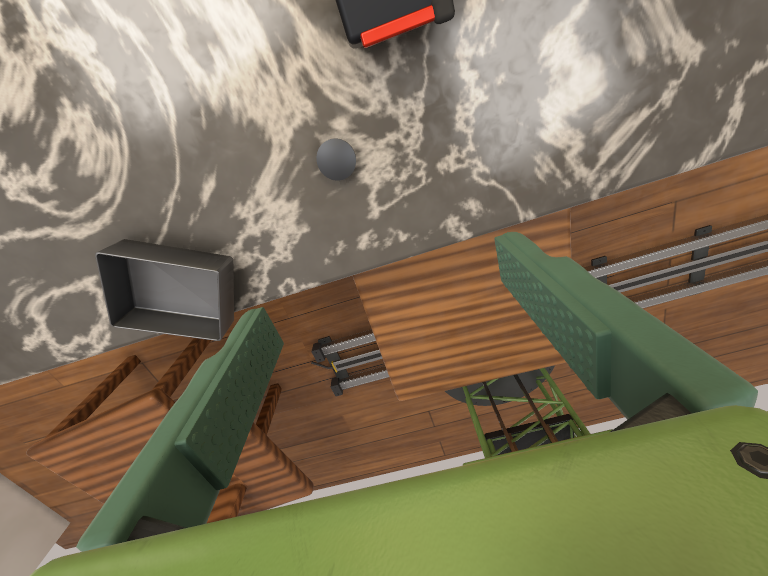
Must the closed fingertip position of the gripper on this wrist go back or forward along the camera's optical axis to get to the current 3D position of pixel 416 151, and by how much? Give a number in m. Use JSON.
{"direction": "forward", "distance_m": 0.325}

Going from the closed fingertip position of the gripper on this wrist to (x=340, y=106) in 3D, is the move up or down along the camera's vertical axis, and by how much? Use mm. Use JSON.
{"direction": "up", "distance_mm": 248}

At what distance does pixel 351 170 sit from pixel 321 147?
0.051 m

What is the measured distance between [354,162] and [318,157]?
5.1cm

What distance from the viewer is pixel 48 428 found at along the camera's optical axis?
1.718m

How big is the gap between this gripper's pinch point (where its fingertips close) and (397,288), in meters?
0.698

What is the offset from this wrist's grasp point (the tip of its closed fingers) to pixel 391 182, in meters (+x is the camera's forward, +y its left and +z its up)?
(0.344, -0.012, 0.161)

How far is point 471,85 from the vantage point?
436 mm

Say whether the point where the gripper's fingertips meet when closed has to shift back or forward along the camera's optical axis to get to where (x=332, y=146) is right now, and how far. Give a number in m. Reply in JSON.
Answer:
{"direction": "forward", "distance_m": 0.307}

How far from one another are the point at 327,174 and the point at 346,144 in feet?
0.162

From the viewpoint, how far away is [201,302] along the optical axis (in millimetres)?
568

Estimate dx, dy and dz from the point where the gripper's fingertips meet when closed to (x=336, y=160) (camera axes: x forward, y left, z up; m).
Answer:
(0.315, 0.066, 0.183)

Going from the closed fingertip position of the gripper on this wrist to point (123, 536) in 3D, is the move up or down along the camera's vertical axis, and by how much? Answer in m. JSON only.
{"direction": "down", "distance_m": 0.049}

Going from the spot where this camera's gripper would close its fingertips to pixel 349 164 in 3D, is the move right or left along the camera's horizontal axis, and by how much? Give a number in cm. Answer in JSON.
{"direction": "left", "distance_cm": 4.8}

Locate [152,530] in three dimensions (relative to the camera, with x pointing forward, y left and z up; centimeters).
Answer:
(6.8, 4.8, -5.1)

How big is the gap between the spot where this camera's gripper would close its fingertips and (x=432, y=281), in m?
0.703

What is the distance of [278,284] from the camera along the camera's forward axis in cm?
56.1

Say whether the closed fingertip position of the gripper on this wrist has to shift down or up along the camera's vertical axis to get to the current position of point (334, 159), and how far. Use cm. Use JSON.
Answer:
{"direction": "up", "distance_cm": 18.4}

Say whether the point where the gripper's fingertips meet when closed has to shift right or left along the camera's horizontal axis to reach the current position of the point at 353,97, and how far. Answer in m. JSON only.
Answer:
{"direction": "left", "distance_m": 0.040}

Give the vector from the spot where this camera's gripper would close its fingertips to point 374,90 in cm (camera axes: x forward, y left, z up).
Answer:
(28.9, 1.2, 26.6)
